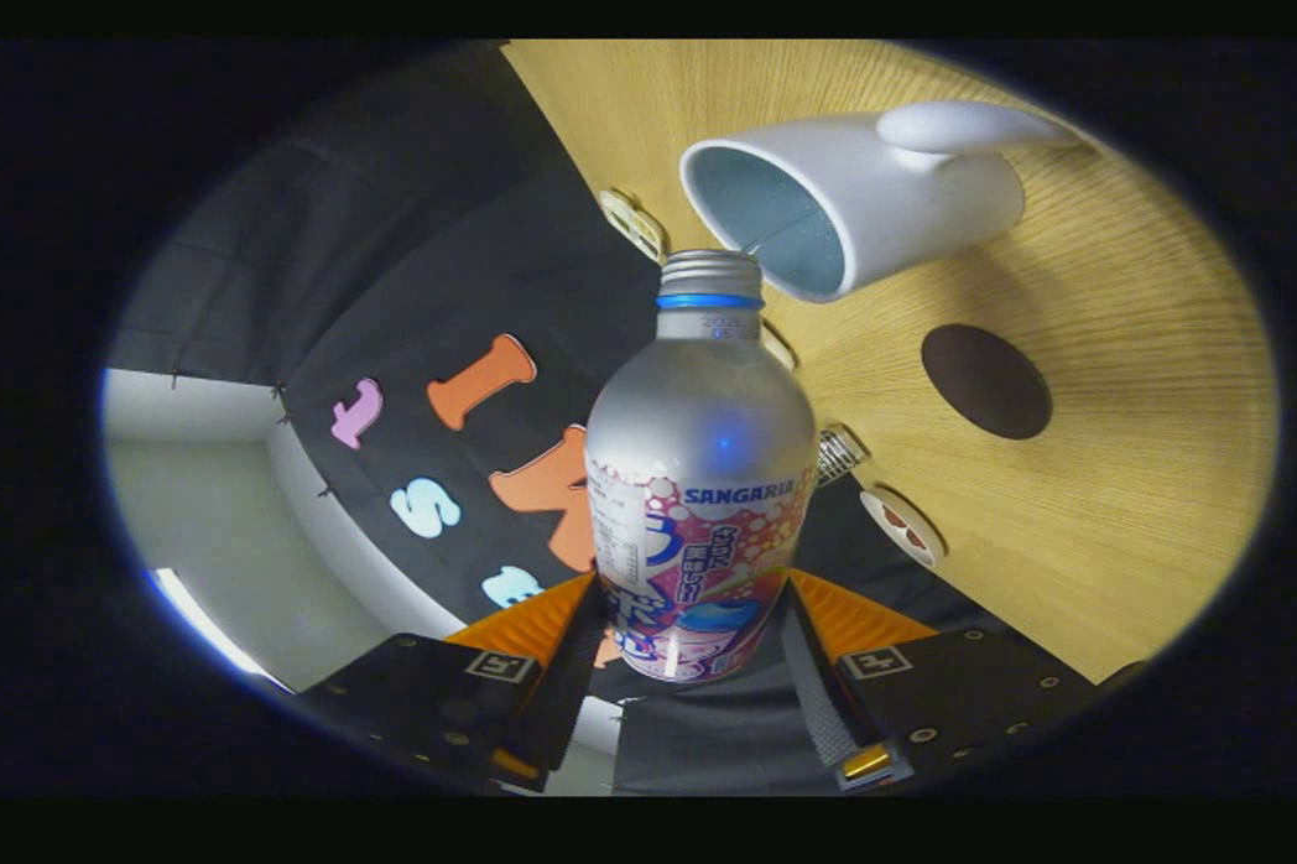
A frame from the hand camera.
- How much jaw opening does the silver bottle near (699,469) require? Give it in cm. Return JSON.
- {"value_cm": 5.9}
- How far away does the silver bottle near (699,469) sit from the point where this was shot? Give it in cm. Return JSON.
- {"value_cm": 8.8}
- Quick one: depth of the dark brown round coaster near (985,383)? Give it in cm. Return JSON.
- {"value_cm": 18.6}
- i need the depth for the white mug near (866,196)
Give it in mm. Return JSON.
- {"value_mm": 67}
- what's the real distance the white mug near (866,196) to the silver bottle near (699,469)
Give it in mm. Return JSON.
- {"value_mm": 81}
